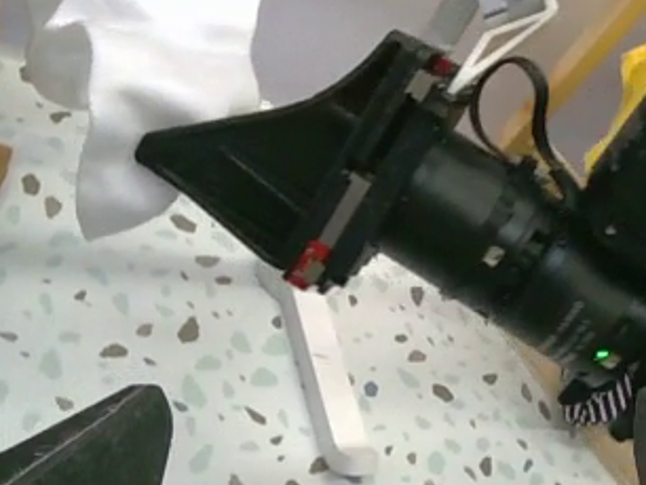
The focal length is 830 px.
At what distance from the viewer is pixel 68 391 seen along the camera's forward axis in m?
0.539

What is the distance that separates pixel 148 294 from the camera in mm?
615

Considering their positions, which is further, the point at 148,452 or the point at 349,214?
the point at 349,214

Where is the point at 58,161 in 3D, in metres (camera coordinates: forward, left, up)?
(0.657, 0.197, 0.061)

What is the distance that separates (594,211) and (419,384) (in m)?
0.421

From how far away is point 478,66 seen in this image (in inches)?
11.72

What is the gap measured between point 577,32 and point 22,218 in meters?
0.544

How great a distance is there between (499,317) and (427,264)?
34 mm

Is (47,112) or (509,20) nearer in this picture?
(509,20)

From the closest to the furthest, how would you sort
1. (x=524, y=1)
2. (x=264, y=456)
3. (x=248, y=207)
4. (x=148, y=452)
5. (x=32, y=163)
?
(x=148, y=452) < (x=524, y=1) < (x=248, y=207) < (x=264, y=456) < (x=32, y=163)

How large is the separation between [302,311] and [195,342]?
0.086 meters

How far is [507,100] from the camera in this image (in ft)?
2.829

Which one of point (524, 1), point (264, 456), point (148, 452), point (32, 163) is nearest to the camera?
point (148, 452)

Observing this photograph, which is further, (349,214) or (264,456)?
(264,456)

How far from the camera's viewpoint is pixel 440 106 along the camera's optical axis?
0.289 meters

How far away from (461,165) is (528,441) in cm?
46.0

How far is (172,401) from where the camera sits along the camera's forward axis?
0.566 meters

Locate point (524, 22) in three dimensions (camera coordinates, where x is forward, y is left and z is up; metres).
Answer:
(0.288, -0.072, 0.079)

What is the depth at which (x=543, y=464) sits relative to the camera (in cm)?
68.2

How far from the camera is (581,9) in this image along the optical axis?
794 millimetres

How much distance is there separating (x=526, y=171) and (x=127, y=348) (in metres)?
0.355

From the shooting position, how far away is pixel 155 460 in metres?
0.145

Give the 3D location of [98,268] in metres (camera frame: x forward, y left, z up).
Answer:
(0.609, 0.156, -0.019)
